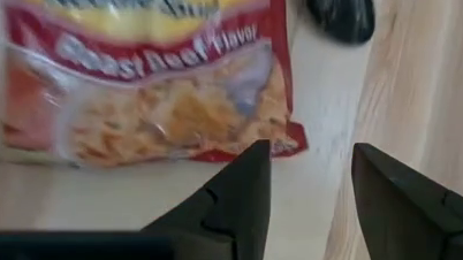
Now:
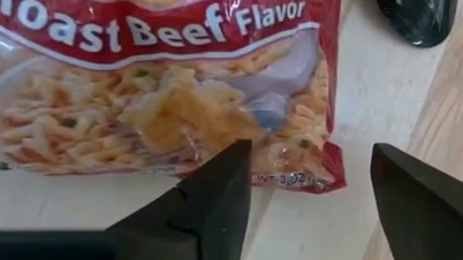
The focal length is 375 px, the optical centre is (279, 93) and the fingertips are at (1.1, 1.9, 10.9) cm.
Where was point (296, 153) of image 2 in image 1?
[267, 128]
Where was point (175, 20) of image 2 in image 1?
[176, 50]
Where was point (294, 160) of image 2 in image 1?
[267, 133]
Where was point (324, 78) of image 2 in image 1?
[279, 75]
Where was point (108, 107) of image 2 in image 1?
[140, 112]
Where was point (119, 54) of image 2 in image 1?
[144, 77]
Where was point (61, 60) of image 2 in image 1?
[110, 85]
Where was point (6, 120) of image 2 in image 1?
[75, 130]
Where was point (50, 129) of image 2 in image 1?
[104, 132]
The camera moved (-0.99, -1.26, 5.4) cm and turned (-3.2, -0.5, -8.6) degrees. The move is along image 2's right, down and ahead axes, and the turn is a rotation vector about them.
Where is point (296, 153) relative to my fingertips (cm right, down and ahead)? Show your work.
In image 1: (267, 128)
Lens distortion: small
Without the rotation = (267, 128) rotated by (3.2, 0.5, 8.6) degrees = (267, 105)
Disparity in y = 105 - 153 = -48 px
Pixels from centre = 105 - 93 = 12 px
Depth = (focal length · move down - pixels from centre · move ahead) / disparity = (375 · (-1.26) - 12 · 5.4) / (-48) = (-472.5 - 64.8) / (-48) = -537.3 / (-48) = 11.2 cm
Right of the camera = (x - centre x) · depth / focal length = (296 - 279) · 11.2 / 375 = 0.5 cm
Down from the camera = (y - centre y) · depth / focal length = (153 - 93) · 11.2 / 375 = 1.8 cm
Offset = (right, down, depth) - fingertips = (0.5, 1.8, 11.2) - (1.1, 1.9, 10.9) = (-0.6, -0.1, 0.3) cm
If I closed now, would that point be between the fingertips? yes
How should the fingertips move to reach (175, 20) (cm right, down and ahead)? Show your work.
In image 1: (176, 50)
Lens distortion: small
Without the rotation = (176, 50) rotated by (3.2, 0.5, 8.6) degrees = (188, 14)
Disparity in x = 188 - 175 = 13 px
Pixels from centre = 188 - 279 = -91 px
Depth = (focal length · move right - pixels from centre · move ahead) / disparity = (375 · (-0.99) - (-91) · 5.4) / 13 = (-371.25 - (-491.4)) / 13 = 120.15 / 13 = 9.2 cm
Right of the camera = (x - centre x) · depth / focal length = (175 - 279) · 9.2 / 375 = -2.6 cm
Down from the camera = (y - centre y) · depth / focal length = (20 - 93) · 9.2 / 375 = -1.8 cm
Offset = (right, down, depth) - fingertips = (-2.6, -1.8, 9.2) - (1.1, 1.9, 10.9) = (-3.7, -3.7, -1.7) cm
If I closed now, would that point be between the fingertips? no
